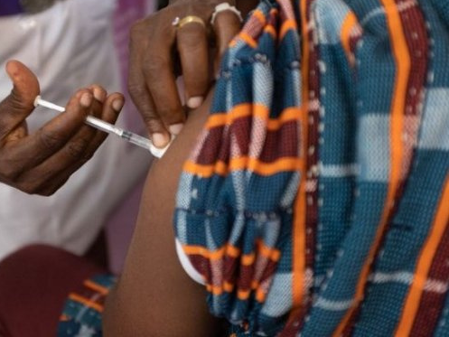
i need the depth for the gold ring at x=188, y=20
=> 28.7 in.
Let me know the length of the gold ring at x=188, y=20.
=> 0.8 in.
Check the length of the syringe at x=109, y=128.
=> 3.8 in.
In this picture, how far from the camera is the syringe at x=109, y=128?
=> 29.3 in.
